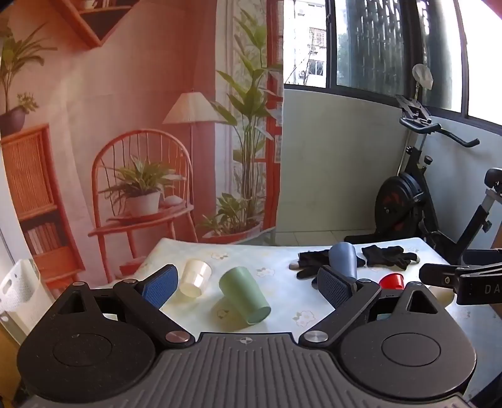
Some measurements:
Planning a pinch grasp on the green cup located at x=239, y=287: how wide is it? In inches, please. 2.3 inches wide.
Tell me the distance from the viewpoint to the white cup located at x=196, y=275. In inches, please. It's about 18.1 inches away.
Next: the exercise bike or the green cup located at x=239, y=287, which is closer to the camera? The green cup, by the look of it.
How far would I have to move to get from the exercise bike located at x=405, y=213 to the white cup located at x=196, y=275 in a straight line? In inches, please. About 49.0 inches apart.
